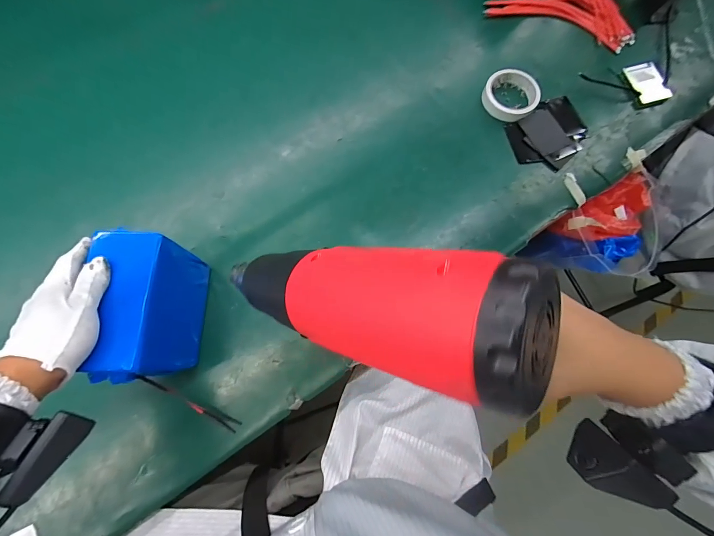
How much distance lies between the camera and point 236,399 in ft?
1.448

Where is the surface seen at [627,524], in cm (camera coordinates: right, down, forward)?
(25.9, 24.5, 31.4)

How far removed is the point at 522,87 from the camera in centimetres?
56.7

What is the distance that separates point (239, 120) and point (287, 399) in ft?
1.482

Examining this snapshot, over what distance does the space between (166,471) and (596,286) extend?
3.933 feet

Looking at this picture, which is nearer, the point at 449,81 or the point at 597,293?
the point at 449,81

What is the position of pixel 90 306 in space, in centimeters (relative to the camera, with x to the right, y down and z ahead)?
(-24.9, 3.6, 30.7)

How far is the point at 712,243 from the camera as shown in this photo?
0.638 meters

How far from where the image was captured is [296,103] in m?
0.564

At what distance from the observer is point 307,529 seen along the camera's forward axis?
30.5 centimetres

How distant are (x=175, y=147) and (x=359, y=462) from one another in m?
0.545

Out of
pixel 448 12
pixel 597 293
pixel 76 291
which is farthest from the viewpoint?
pixel 597 293

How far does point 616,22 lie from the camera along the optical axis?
58.5cm

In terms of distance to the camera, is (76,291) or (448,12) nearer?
(76,291)

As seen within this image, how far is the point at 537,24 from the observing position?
0.609 metres

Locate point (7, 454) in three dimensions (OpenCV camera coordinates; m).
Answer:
(-0.273, 0.146, 0.257)

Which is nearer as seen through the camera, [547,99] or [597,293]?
[547,99]

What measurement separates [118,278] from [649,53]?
0.913 metres

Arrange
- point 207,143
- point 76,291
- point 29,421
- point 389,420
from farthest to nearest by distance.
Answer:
1. point 207,143
2. point 389,420
3. point 76,291
4. point 29,421

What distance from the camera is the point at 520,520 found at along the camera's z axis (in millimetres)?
409

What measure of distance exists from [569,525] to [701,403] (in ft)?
0.948

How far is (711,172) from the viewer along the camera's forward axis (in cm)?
62.0

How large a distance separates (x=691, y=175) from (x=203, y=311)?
2.990 ft
